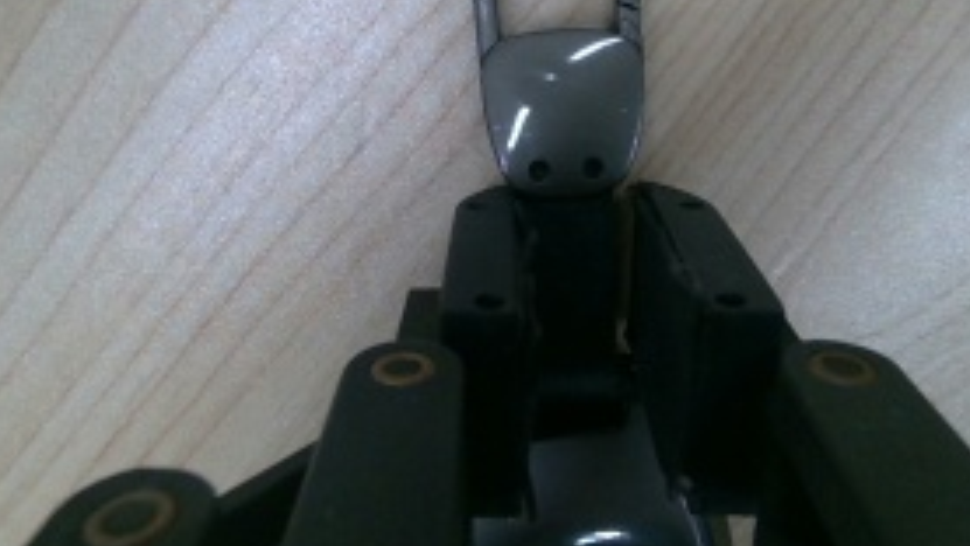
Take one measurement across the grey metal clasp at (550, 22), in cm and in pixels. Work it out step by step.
Actual size ~ 2.0 cm
Endpoints: (479, 26), (640, 18)
Size in the image = sqrt((640 - 479)**2 + (26 - 18)**2) = 161 px
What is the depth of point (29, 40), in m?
0.105
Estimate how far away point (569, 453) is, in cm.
8.8
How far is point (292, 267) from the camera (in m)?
0.113
